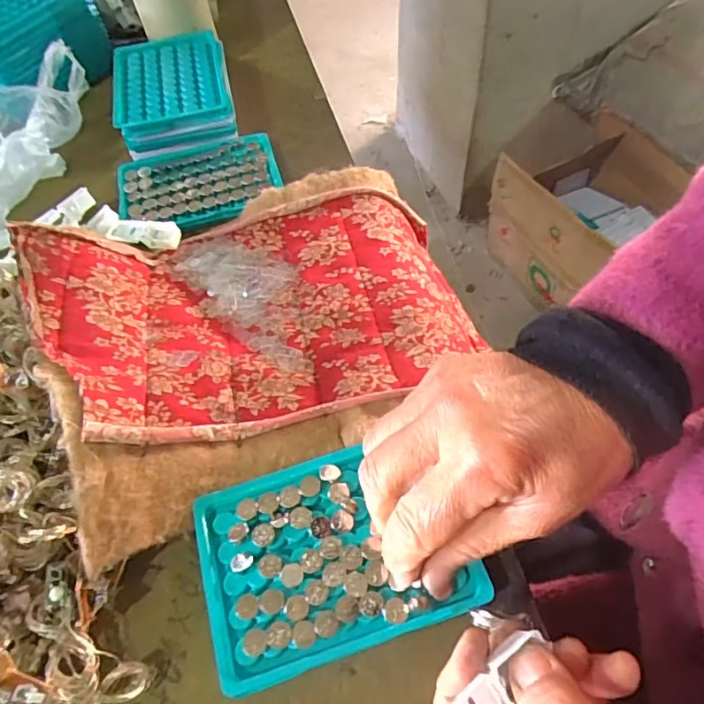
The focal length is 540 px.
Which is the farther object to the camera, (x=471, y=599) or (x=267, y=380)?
(x=267, y=380)

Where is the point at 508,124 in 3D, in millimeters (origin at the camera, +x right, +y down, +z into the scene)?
(365, -532, 1261)

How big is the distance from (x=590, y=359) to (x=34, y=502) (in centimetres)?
28.3

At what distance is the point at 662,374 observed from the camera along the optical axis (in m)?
0.219

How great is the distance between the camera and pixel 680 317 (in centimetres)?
23.2

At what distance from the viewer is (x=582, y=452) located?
8.26 inches

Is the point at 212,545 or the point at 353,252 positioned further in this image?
the point at 353,252

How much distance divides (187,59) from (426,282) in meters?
0.324

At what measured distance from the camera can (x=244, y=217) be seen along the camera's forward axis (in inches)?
16.48

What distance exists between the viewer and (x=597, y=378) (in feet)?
0.724

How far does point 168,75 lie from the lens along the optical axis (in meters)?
0.493

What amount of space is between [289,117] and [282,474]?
364 millimetres

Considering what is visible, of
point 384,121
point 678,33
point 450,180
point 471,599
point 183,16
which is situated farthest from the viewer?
point 384,121

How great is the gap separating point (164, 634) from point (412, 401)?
0.174 meters

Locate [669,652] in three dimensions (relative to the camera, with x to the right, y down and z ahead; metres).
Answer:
(0.175, 0.166, 0.298)

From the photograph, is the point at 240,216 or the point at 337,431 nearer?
the point at 337,431

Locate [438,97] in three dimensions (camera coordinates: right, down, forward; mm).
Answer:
(191, -563, 1194)

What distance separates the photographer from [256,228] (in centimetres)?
41.1

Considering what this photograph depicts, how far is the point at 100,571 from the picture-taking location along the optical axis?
26.8cm

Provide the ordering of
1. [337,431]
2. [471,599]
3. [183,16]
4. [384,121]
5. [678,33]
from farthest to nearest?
[384,121]
[678,33]
[183,16]
[337,431]
[471,599]

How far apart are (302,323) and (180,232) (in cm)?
13.2

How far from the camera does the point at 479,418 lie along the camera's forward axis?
0.690 feet
